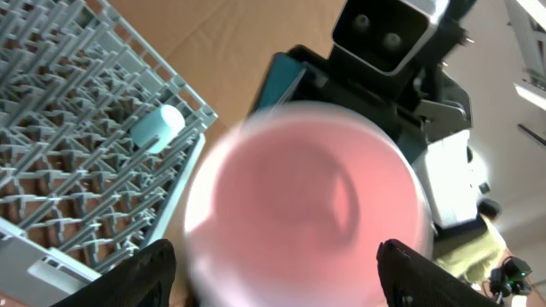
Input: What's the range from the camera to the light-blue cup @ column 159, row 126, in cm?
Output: I'd estimate 55.3 centimeters.
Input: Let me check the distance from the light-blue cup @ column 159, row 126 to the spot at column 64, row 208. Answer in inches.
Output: Just about 8.0 inches.
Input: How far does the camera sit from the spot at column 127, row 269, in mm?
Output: It's about 73 millimeters away.
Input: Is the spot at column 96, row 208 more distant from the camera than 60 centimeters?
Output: no
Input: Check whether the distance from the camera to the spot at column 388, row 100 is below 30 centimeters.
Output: yes
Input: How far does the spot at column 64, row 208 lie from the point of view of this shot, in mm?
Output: It's roughly 423 millimeters from the lens.
